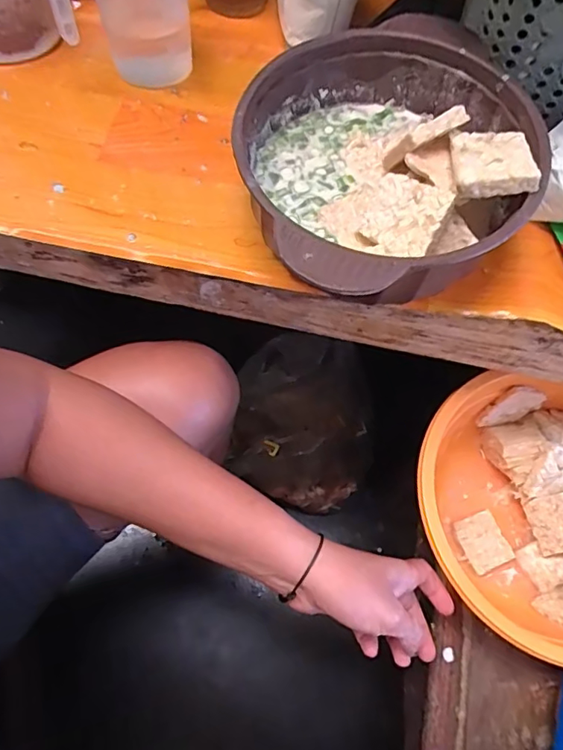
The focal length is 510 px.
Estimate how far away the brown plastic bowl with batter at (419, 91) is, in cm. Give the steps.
Edges: (232, 152), (550, 152)
Physical size ~ 23.1 cm
Apparent size = 550 - 232 = 318 px
Depth = focal length * physical size / apparent size = 510 * 23.1 / 318 = 37.0 cm
